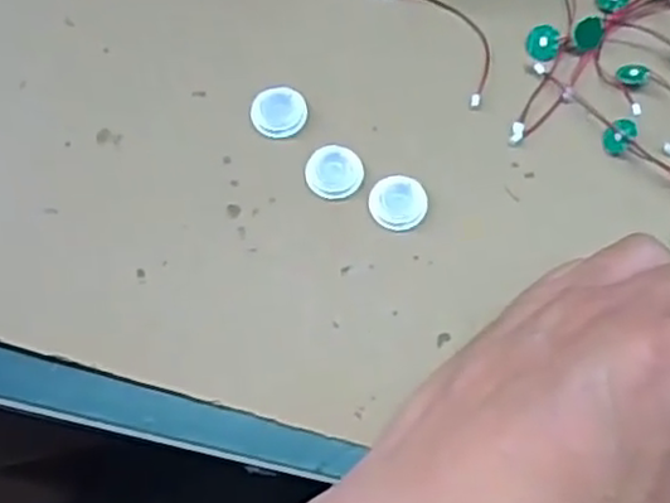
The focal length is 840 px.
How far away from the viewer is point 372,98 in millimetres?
355

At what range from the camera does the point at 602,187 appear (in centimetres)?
33.8

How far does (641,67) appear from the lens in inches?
13.85

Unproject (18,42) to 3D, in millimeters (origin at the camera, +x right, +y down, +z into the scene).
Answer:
(-137, -90, 367)

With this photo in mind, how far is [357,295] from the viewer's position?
0.325 m

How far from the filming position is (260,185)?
343mm

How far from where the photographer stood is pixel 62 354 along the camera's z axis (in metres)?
0.317

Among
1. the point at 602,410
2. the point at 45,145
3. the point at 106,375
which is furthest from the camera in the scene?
the point at 45,145

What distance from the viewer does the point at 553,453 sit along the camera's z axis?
0.244 metres

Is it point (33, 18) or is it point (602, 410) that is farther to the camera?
point (33, 18)

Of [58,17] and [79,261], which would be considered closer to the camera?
[79,261]

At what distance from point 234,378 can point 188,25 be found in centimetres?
15.8

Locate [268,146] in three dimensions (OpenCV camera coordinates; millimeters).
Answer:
(-27, -43, 346)

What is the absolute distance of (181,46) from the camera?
36.6 centimetres

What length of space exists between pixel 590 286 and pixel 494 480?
0.076 metres

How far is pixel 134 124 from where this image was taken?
35.2 cm

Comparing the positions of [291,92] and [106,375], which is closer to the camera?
[106,375]

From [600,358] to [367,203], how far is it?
0.121 metres

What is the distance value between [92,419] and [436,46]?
0.678 ft

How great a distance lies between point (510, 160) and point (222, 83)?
0.126m

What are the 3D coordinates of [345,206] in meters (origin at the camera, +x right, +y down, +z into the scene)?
(0.004, -0.018, 0.336)

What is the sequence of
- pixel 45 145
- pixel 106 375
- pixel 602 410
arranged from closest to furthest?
pixel 602 410
pixel 106 375
pixel 45 145

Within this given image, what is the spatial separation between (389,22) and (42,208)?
0.167 metres
